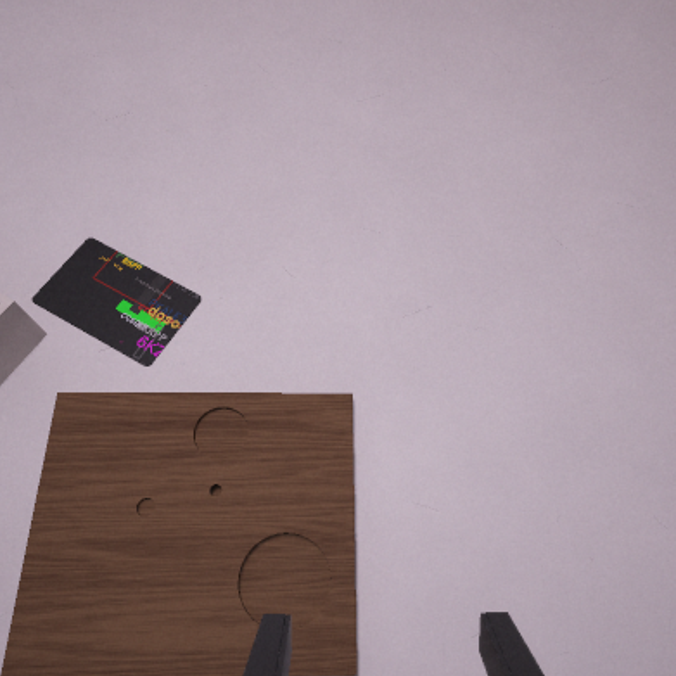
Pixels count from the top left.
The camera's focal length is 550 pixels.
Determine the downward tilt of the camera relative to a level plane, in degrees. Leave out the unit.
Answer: 63
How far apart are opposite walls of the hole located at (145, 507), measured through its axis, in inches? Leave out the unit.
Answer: 0.4
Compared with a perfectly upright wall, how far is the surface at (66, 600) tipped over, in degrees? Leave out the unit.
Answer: 90
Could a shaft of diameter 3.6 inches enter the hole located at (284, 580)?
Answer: no
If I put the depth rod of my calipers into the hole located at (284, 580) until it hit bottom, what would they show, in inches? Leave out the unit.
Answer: 0.2
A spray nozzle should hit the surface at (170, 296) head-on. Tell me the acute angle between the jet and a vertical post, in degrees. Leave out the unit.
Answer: 0
